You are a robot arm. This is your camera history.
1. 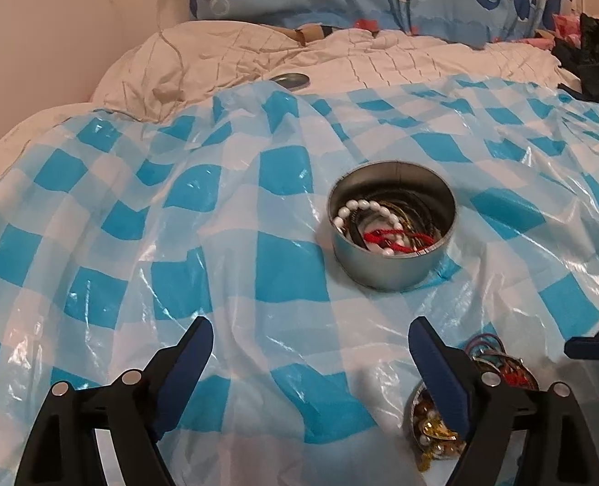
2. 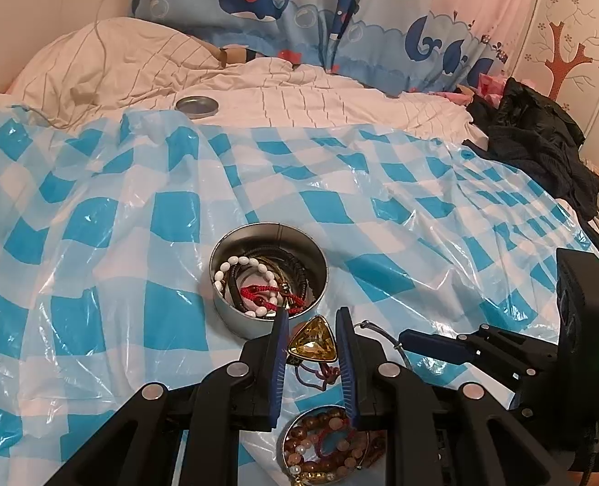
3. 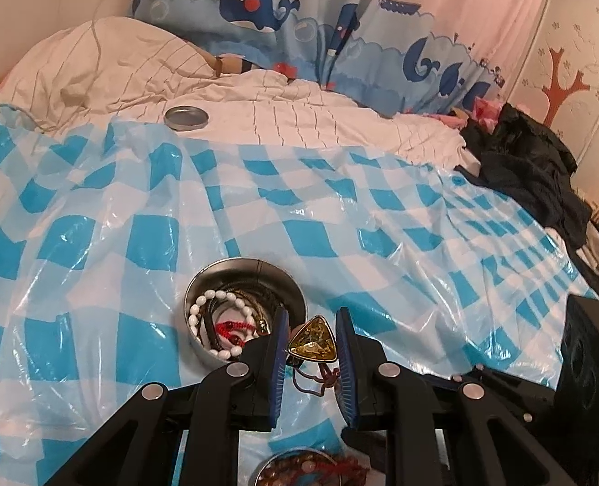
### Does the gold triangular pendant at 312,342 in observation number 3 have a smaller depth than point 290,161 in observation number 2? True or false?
true

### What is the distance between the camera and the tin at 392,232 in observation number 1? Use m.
approx. 0.225 m

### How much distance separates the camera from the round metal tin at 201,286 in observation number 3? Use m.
approx. 0.233 m

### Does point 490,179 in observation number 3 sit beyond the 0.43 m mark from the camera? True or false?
true

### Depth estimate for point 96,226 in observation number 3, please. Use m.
approx. 0.228 m

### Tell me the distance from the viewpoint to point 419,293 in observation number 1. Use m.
approx. 0.197 m

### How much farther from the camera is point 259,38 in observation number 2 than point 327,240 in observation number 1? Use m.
0.573 m

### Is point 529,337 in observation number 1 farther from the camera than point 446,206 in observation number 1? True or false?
false

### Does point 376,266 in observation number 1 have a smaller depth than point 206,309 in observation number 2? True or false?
true

